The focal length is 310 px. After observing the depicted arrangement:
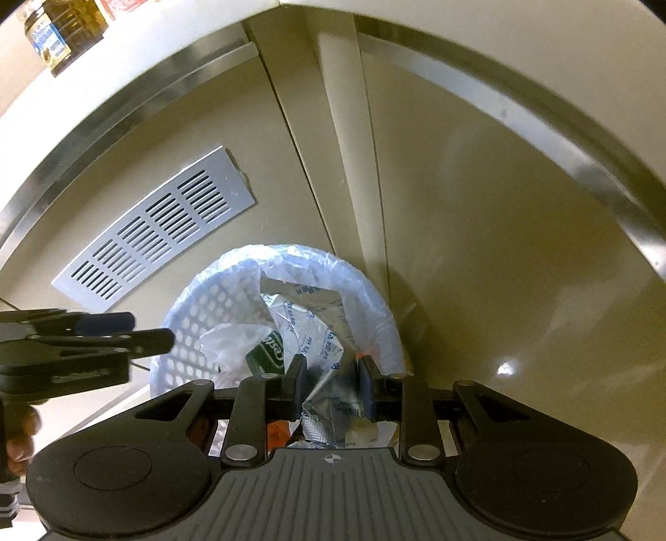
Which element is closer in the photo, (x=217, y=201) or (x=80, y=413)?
(x=217, y=201)

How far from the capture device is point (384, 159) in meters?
0.236

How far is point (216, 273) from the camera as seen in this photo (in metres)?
0.311

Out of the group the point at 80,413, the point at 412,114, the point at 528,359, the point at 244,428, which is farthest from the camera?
the point at 80,413

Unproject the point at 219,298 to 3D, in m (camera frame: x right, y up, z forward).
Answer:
(-0.122, -0.012, 0.328)

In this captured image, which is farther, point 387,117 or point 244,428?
point 387,117

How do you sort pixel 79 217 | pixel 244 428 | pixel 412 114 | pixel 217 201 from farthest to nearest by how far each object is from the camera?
pixel 217 201, pixel 79 217, pixel 412 114, pixel 244 428

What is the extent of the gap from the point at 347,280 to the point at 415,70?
0.616 ft

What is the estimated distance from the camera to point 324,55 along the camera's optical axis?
0.202 meters

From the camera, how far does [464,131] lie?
0.130 m

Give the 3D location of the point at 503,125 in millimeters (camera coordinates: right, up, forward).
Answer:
(73, 68, 105)

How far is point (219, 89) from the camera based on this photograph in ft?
0.653

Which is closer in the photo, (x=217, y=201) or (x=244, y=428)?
(x=244, y=428)

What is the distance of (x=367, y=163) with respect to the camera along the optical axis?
0.897 feet

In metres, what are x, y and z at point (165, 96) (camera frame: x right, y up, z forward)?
(-0.126, 0.144, 0.179)

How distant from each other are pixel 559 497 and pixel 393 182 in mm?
247

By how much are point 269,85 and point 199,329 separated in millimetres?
259

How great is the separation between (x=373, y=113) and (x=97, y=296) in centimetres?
33.2

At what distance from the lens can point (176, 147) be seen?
0.219m

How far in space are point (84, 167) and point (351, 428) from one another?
26.7 cm

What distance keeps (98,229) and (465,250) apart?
0.310 metres

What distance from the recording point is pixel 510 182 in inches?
4.83

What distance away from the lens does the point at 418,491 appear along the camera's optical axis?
46 mm
